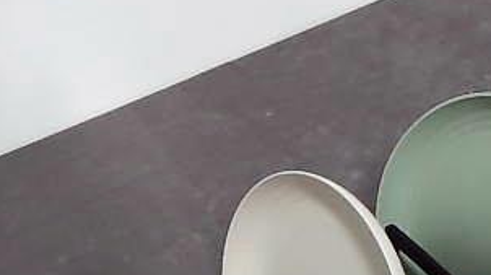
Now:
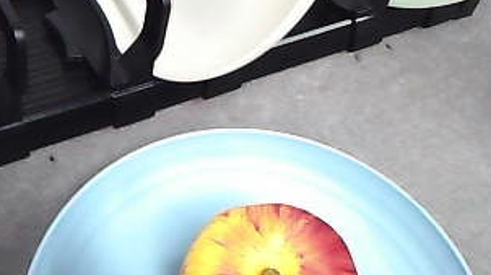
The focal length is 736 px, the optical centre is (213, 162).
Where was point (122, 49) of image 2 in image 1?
out of view
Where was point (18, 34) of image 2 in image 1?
out of view
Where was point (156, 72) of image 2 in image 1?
out of view
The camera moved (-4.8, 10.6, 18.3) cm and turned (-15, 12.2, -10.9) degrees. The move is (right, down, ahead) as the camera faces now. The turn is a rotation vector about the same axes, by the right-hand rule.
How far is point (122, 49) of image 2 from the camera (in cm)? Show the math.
Same point in image 1: out of view, so can't triangulate
Depth by eye ≈ 39.0 cm
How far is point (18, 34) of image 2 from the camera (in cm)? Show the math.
Same point in image 1: out of view, so can't triangulate
Depth by eye ≈ 31.5 cm
